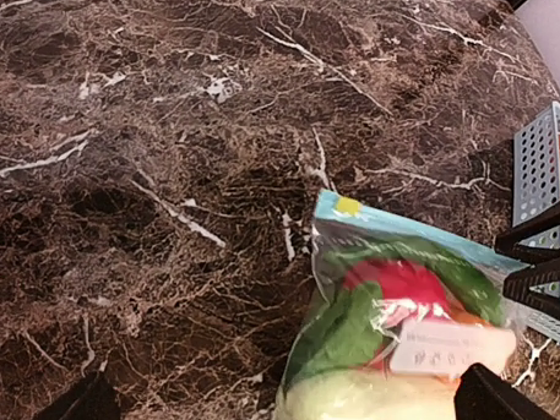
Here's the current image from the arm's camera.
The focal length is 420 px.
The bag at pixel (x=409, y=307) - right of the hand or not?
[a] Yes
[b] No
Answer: [a] Yes
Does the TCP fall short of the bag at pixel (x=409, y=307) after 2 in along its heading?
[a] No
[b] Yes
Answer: [b] Yes
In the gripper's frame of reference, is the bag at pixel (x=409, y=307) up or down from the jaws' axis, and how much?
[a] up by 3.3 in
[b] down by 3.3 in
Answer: [b] down by 3.3 in
